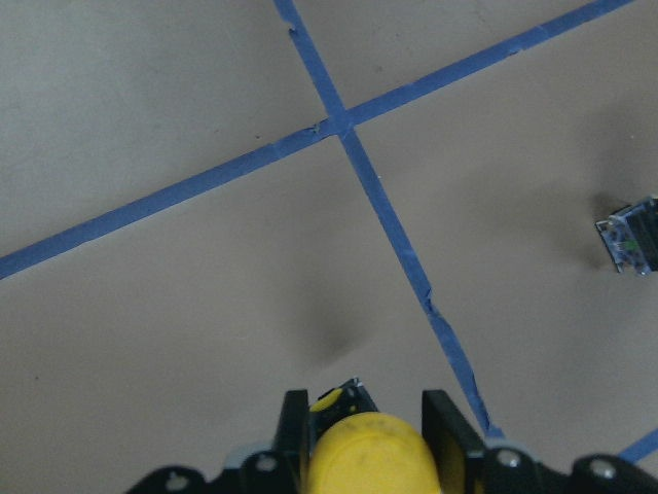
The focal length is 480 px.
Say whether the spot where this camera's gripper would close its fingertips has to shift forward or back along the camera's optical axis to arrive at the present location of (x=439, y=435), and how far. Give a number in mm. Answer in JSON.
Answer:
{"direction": "back", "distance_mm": 22}

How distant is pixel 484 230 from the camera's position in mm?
268

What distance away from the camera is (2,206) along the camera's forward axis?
244mm

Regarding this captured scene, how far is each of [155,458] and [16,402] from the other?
74 mm

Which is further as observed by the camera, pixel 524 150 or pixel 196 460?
pixel 524 150

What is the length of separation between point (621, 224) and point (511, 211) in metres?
0.057

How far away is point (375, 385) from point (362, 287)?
2.06 inches

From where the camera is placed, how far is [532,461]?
4.42 inches

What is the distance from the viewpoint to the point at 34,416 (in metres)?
0.236

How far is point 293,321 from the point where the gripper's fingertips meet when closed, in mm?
100

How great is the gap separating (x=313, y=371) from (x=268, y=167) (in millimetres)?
111

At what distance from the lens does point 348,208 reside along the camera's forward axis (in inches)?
10.30

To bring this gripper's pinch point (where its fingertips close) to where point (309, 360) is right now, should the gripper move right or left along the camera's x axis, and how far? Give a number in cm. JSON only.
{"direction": "left", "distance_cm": 2.3}

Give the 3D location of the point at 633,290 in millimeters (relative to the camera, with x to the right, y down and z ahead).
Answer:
(174, 25, 274)

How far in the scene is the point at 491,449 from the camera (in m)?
0.116

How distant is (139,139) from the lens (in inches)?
9.99

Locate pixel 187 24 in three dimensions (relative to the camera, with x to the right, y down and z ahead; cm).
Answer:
(-7.9, -12.2, 26.2)

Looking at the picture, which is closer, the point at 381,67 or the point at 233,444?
the point at 233,444

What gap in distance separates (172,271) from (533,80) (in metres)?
0.231

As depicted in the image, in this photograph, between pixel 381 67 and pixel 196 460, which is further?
pixel 381 67

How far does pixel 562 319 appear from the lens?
26.8 centimetres

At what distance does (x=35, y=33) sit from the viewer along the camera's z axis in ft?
0.831

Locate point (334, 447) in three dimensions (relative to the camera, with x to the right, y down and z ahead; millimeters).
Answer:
(1, 57, 137)

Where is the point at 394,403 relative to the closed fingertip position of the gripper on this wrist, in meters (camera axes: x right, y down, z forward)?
(0.022, 0.026, 0.094)

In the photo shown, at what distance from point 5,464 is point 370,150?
245mm
